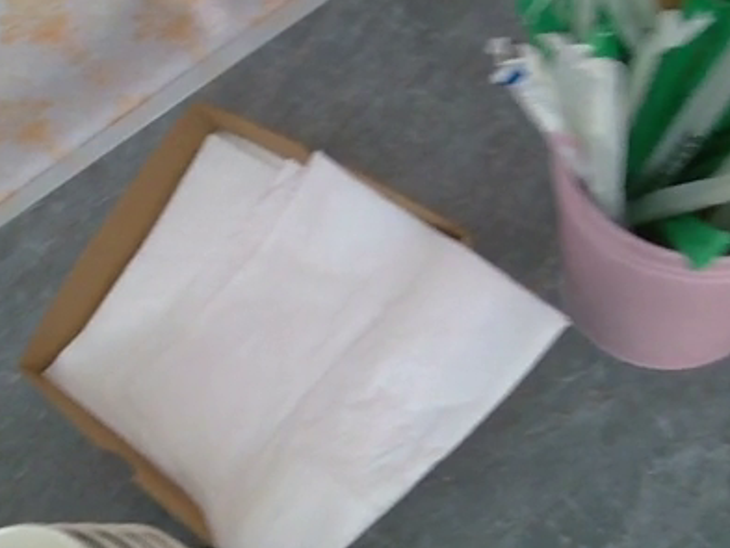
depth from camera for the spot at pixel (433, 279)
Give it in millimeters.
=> approx. 381 millimeters
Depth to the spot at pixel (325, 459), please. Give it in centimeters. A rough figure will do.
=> approx. 35 centimeters
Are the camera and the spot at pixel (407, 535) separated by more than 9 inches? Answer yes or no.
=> yes
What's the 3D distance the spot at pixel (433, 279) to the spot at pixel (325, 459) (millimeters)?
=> approx. 107 millimeters
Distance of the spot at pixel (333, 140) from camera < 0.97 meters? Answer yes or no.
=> yes
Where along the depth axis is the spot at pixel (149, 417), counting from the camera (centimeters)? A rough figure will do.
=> approx. 44 centimeters
